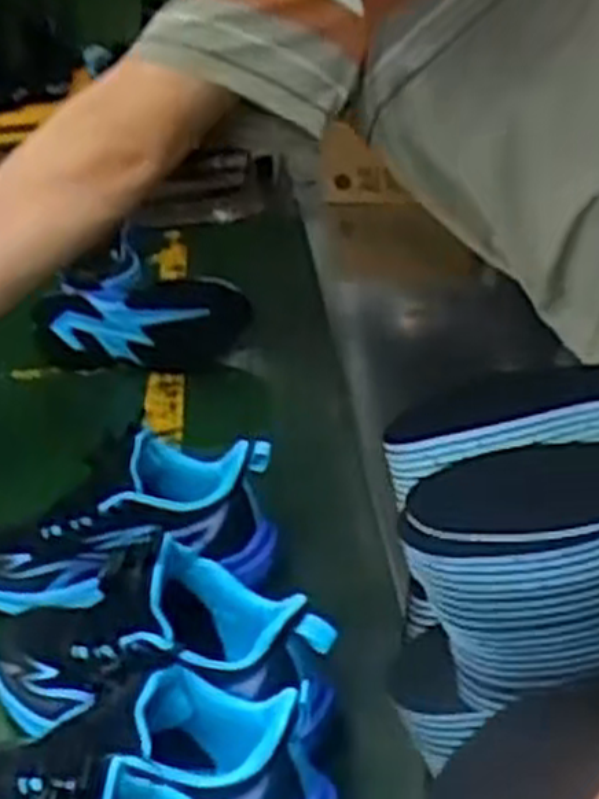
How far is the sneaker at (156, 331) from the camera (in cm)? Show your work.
Edges: (36, 338), (252, 317)
Actual size across the view: about 23.2 cm
Size in pixels = sqrt((252 - 36)^2 + (338 - 317)^2) = 217 px
Focal length: about 1090 px
Distance = focal length * actual size / size in pixels = 1090 * 23.2 / 217 = 116.5 cm
